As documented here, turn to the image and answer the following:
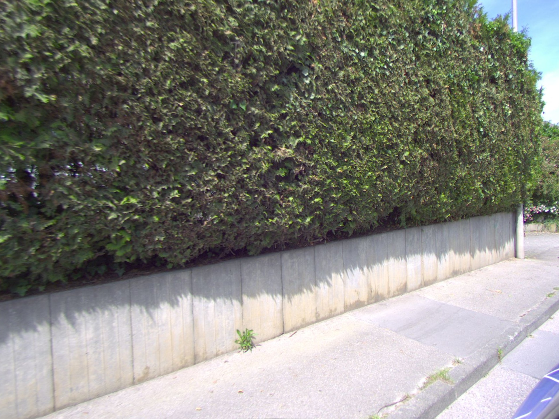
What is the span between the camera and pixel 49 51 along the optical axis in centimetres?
188

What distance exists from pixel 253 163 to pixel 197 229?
70 centimetres

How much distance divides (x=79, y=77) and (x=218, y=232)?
1.45 metres

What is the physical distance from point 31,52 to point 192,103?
0.95 m

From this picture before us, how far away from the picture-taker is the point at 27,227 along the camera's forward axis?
2255 millimetres

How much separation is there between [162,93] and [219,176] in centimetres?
72

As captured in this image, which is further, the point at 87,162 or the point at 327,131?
the point at 327,131

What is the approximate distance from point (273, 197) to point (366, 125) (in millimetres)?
1497

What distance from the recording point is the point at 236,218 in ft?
9.96

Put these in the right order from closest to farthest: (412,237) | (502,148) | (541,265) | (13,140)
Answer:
(13,140) → (412,237) → (502,148) → (541,265)

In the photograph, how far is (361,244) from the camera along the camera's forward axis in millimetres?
4380

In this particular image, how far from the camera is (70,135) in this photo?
2.05 m

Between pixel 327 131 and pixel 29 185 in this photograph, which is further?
pixel 327 131

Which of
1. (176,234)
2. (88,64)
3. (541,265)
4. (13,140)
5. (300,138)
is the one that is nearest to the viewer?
(13,140)

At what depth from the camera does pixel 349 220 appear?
411 centimetres

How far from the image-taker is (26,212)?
238cm

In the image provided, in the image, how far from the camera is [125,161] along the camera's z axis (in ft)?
7.61

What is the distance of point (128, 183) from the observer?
2.37 metres

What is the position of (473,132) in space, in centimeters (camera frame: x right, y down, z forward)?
(311, -119, 558)

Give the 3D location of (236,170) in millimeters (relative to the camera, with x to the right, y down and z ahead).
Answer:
(-350, -304, 2789)

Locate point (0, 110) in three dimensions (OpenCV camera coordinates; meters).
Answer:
(-1.49, -0.51, 1.83)

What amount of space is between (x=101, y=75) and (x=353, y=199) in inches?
110

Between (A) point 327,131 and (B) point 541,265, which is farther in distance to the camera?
(B) point 541,265
